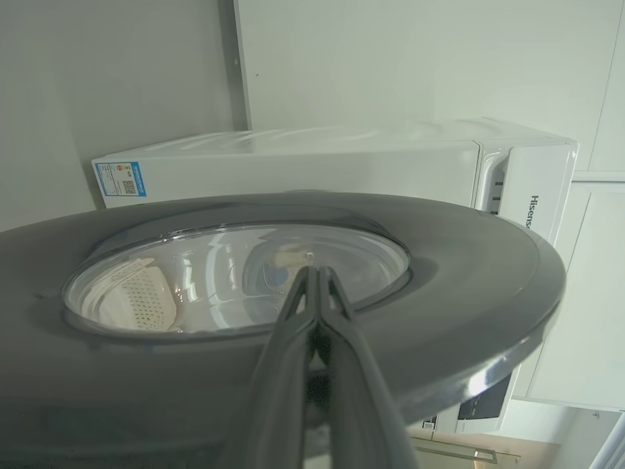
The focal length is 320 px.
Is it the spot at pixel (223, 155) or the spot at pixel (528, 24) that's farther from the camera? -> The spot at pixel (528, 24)
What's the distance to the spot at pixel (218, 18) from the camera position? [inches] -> 40.7 inches
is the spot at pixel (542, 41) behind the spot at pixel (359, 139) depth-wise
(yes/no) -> Yes
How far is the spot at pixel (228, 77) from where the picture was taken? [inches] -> 43.1 inches
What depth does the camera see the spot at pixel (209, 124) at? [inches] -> 39.8 inches
